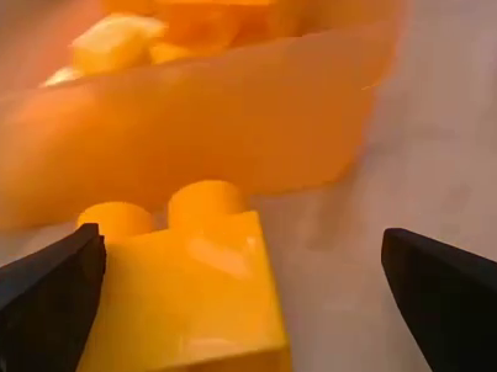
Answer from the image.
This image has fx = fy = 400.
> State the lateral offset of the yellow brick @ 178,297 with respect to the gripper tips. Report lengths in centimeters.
1.7 to the left
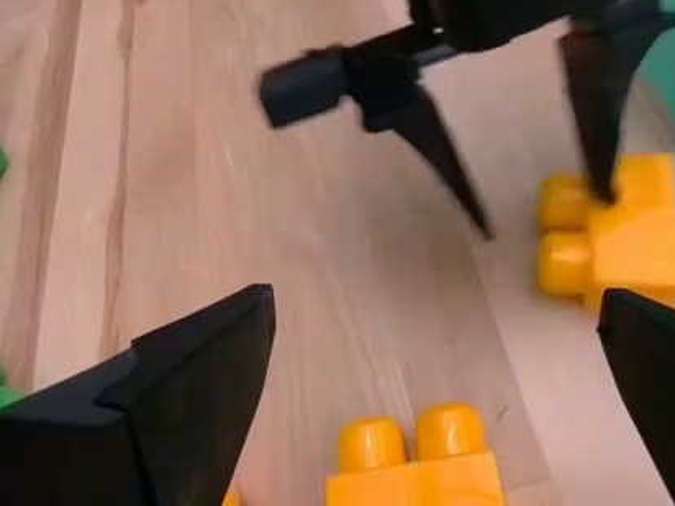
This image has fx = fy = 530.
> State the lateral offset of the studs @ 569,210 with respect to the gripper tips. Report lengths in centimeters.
6.7 to the right
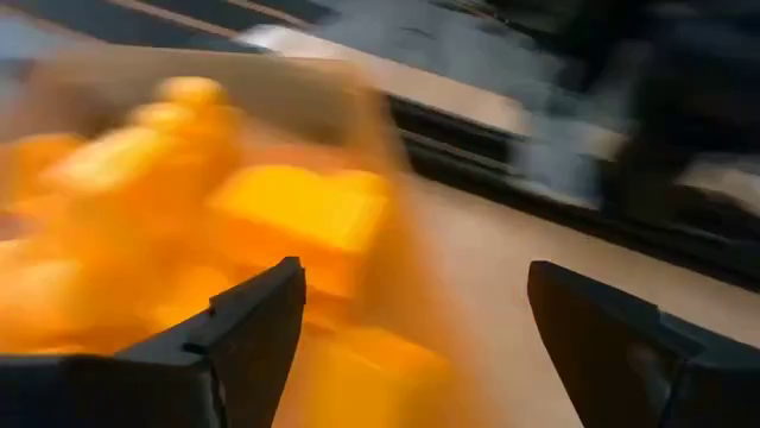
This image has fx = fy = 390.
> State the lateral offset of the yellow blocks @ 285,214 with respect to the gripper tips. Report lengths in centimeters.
5.2 to the left
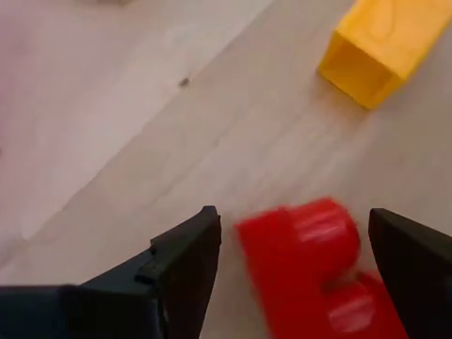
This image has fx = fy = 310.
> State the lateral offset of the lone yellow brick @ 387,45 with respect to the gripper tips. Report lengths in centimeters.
3.2 to the right
